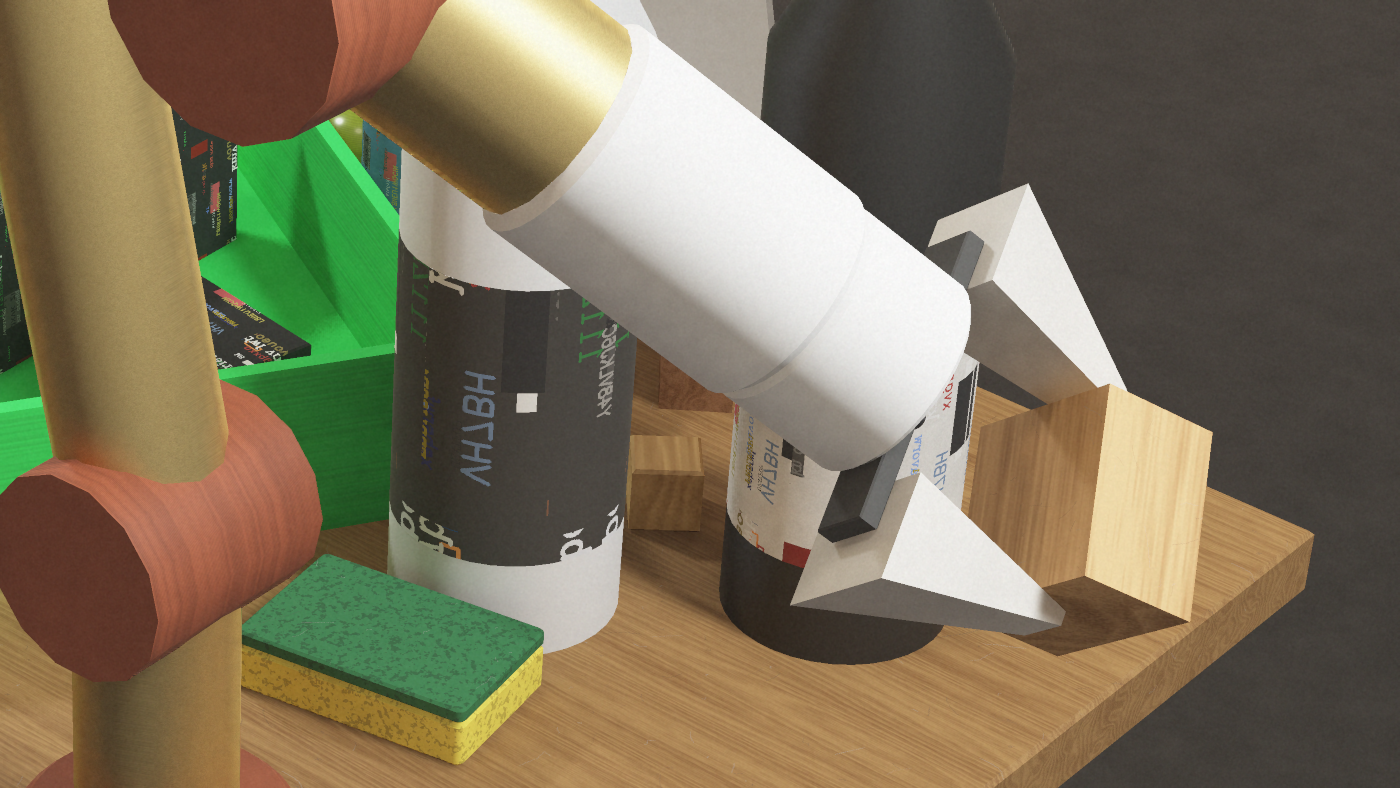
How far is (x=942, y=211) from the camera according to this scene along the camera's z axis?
1.325 meters

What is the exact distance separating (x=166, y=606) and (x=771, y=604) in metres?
0.318

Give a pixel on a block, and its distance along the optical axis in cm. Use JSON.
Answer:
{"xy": [664, 483], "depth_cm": 147.5}

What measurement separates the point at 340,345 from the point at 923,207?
35.3 centimetres

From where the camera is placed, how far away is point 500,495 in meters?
1.370

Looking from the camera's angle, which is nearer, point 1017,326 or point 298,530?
point 1017,326

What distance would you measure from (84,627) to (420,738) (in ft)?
0.647

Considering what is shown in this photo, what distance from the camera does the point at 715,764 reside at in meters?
1.357

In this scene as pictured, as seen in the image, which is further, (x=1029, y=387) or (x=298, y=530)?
(x=298, y=530)

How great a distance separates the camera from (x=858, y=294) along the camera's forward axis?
0.913m

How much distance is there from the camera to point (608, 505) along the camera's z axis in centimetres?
139.7

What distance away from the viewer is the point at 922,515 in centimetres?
92.4

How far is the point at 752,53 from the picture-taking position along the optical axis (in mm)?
2878

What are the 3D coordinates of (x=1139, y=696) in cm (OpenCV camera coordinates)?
(16.6, 11.4, 143.8)

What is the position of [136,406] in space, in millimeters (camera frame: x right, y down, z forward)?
(-171, 4, 1155)

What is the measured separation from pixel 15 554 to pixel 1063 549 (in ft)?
1.258

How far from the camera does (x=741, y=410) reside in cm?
139.7

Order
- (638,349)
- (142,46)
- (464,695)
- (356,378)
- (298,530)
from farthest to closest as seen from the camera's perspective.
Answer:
(638,349), (356,378), (464,695), (298,530), (142,46)
